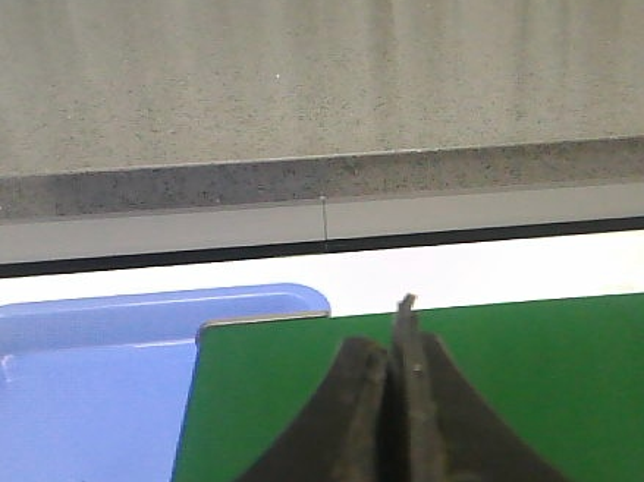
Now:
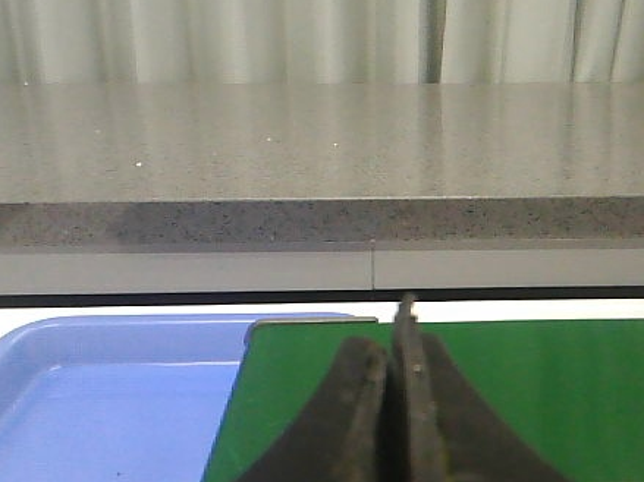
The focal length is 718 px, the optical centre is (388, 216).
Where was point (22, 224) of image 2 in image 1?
out of view
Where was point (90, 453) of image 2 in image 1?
[53, 459]
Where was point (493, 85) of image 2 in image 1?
out of view
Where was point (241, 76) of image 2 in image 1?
out of view
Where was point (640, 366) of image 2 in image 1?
[582, 359]
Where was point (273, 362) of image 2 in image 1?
[224, 374]
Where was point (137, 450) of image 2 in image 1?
[99, 452]
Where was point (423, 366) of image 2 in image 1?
on the gripper
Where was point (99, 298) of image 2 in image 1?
[45, 266]
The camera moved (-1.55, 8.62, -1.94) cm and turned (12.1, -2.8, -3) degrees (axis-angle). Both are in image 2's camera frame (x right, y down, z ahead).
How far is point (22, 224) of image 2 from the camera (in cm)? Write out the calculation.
Same point in image 1: out of view, so can't triangulate
Estimated depth ≈ 59.3 cm
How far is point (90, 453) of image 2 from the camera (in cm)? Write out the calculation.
Same point in image 1: (53, 459)
Lens distortion: small
Without the rotation = (53, 459) rotated by (-12.1, 2.8, 3) degrees = (47, 616)
Disparity in y = 616 - 453 = 163 px
Pixels from centre = 616 - 216 = 400 px
Depth = (focal length × move down - pixels from centre × move ahead) / disparity = (718 × 8.62 - 400 × (-1.94)) / 163 = (6189.16 - (-776)) / 163 = 6965.16 / 163 = 42.7 cm
